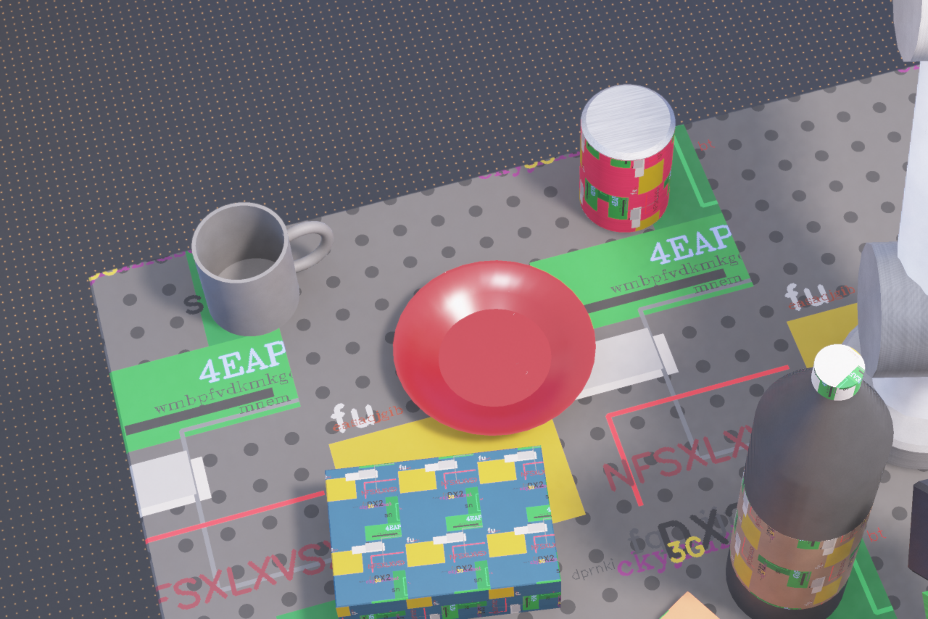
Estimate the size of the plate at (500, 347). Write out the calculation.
True size ≈ 15.8 cm
Endpoints: (393, 347), (595, 347)
Apparent size = 595 − 393 = 202 px
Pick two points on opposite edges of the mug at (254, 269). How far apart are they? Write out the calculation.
True size ≈ 10.5 cm
Endpoints: (236, 334), (271, 210)
Apparent size = √((271 − 236)² + (334 − 210)²) = 129 px
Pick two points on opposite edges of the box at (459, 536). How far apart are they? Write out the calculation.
True size ≈ 16.1 cm
Endpoints: (331, 552), (552, 526)
Apparent size = √((552 − 331)² + (552 − 526)²) = 223 px
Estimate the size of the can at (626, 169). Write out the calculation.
True size ≈ 12.5 cm
Endpoints: (624, 233), (629, 85)
Apparent size = √((629 − 624)² + (233 − 85)²) = 148 px
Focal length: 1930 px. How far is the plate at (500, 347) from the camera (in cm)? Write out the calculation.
Distance from the camera = focal length × true size / apparent size = 1930 × 15.8 / 202 = 151.0 cm
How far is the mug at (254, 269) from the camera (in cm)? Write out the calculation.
Distance from the camera = focal length × true size / apparent size = 1930 × 10.5 / 129 = 157.1 cm
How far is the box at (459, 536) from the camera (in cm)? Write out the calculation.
Distance from the camera = focal length × true size / apparent size = 1930 × 16.1 / 223 = 139.3 cm
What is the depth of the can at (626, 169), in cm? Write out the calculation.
Distance from the camera = focal length × true size / apparent size = 1930 × 12.5 / 148 = 163.0 cm
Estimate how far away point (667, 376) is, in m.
1.515
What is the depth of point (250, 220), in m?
1.536
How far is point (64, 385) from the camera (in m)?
2.326
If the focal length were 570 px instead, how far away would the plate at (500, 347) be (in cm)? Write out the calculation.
Distance from the camera = focal length × true size / apparent size = 570 × 15.8 / 202 = 44.6 cm
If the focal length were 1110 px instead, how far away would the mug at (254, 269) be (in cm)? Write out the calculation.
Distance from the camera = focal length × true size / apparent size = 1110 × 10.5 / 129 = 90.3 cm
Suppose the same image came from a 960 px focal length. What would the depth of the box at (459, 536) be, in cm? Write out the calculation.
Distance from the camera = focal length × true size / apparent size = 960 × 16.1 / 223 = 69.3 cm
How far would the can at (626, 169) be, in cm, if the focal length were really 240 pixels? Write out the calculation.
Distance from the camera = focal length × true size / apparent size = 240 × 12.5 / 148 = 20.3 cm
